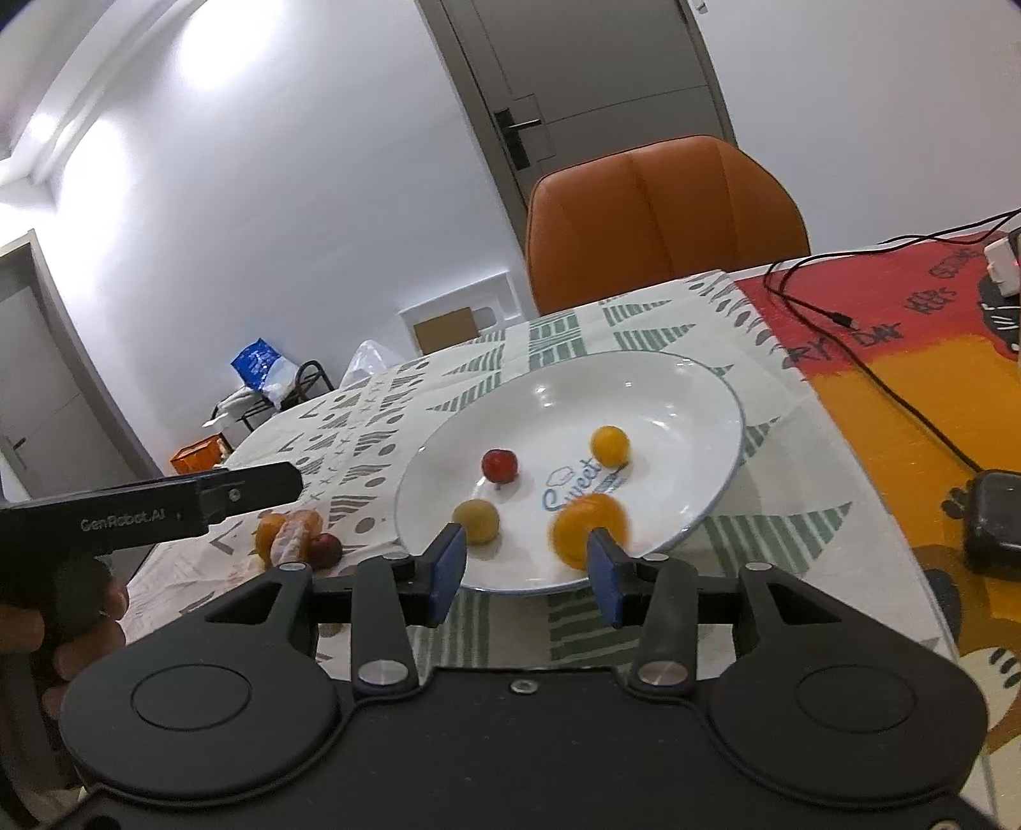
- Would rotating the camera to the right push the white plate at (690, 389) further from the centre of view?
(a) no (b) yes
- a
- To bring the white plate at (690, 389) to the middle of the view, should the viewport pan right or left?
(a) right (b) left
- a
